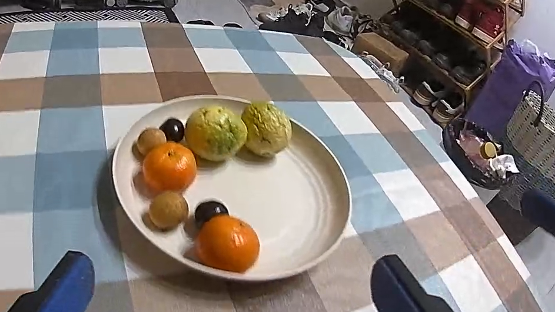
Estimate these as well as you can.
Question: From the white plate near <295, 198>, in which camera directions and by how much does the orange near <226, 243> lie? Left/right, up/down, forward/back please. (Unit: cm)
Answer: left: 6.8 centimetres, down: 2.1 centimetres, back: 10.1 centimetres

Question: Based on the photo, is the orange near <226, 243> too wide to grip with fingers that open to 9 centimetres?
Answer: no

